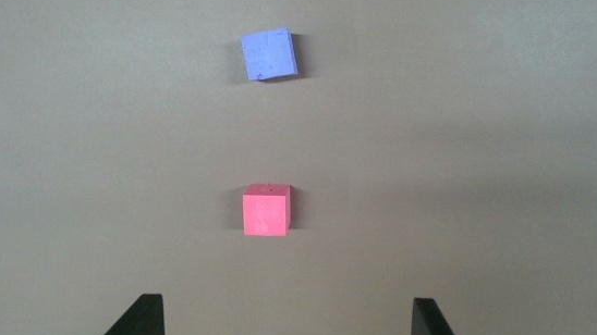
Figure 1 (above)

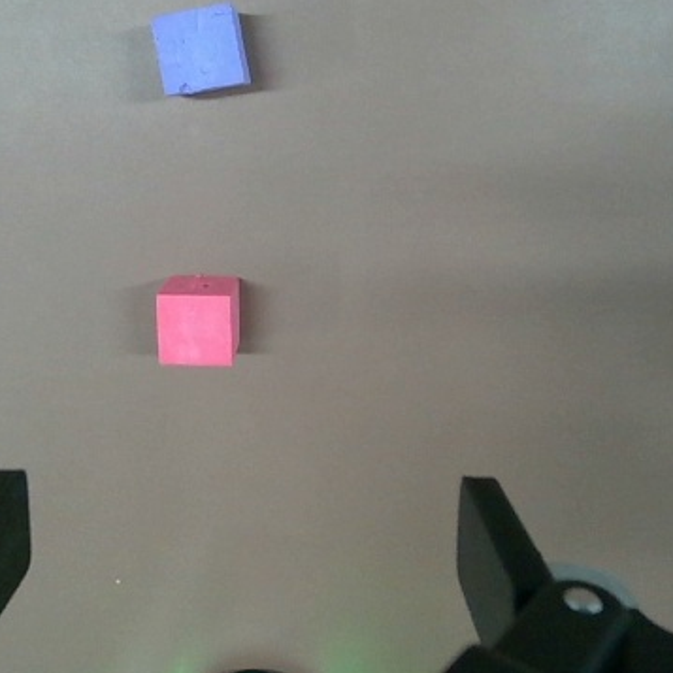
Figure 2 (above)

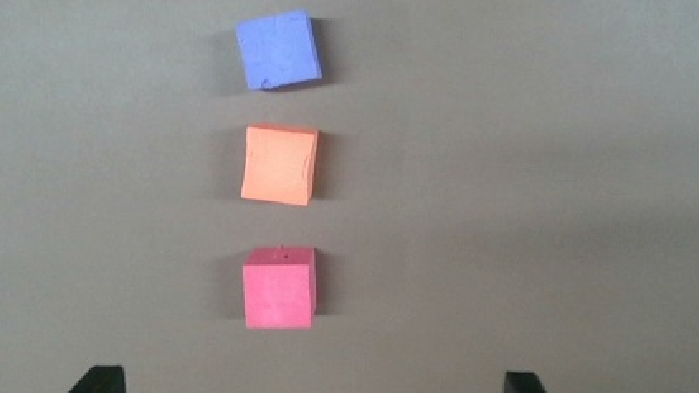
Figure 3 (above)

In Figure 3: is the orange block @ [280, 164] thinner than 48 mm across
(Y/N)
N
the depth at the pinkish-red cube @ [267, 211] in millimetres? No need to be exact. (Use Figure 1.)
585 mm
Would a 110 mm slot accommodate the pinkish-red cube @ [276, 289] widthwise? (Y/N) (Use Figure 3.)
Y
